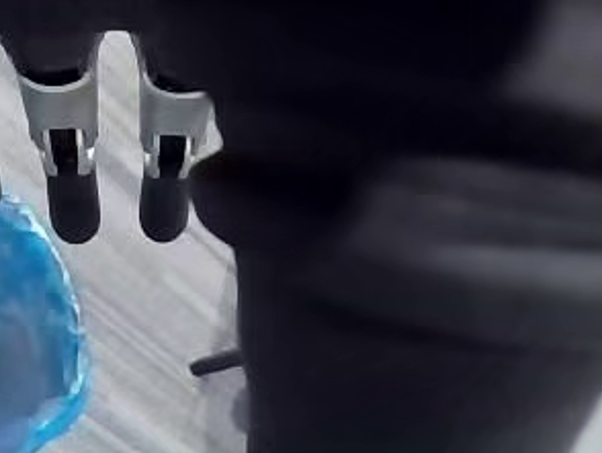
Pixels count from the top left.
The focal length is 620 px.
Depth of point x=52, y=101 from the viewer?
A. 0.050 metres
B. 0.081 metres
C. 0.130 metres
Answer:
C
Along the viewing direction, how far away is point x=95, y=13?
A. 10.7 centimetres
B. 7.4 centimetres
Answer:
B
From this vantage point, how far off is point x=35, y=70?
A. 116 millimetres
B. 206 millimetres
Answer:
A
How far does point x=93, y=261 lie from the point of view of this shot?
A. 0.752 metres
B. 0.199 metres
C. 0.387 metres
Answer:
A
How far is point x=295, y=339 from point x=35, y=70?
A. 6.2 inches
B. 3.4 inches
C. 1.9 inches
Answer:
B
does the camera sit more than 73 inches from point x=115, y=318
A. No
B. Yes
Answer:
A
